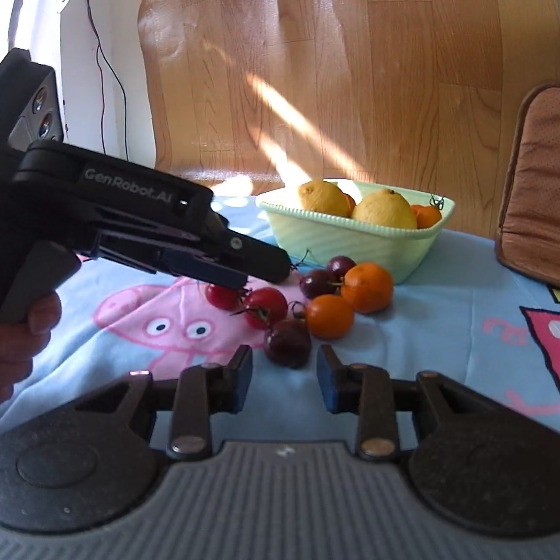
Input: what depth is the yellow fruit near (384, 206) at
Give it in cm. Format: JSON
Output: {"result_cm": 27.9}
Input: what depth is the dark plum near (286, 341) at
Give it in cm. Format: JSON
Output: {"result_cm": 17.8}
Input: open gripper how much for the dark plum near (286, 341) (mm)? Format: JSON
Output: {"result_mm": 27}
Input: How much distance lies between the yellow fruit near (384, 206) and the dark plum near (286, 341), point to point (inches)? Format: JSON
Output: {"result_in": 6.6}
